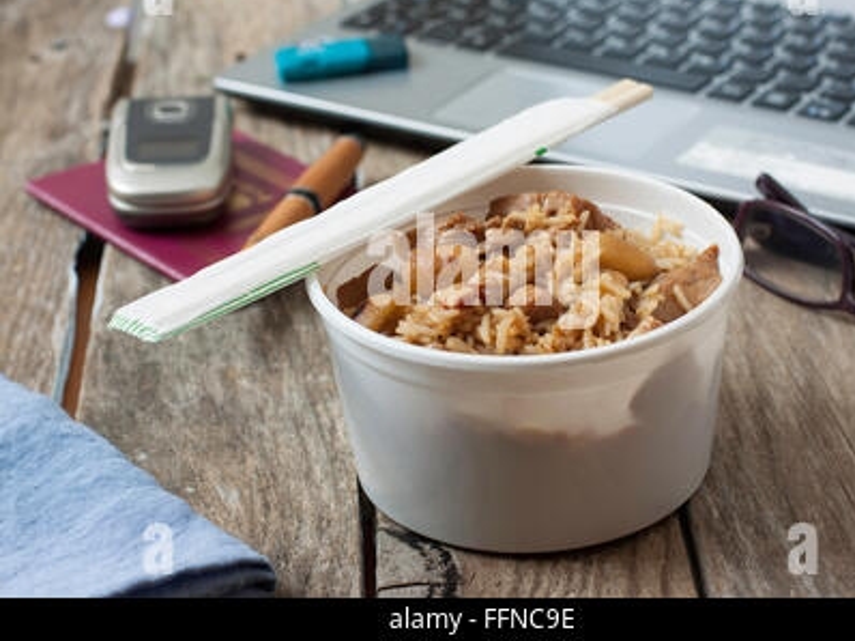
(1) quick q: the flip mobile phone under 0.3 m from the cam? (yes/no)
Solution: no
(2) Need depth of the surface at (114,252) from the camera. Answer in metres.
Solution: 0.681 m
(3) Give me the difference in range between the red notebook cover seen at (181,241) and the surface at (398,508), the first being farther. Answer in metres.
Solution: 0.147 m
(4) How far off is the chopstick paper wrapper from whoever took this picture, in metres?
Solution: 0.526 m
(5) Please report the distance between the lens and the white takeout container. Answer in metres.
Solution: 0.491 m
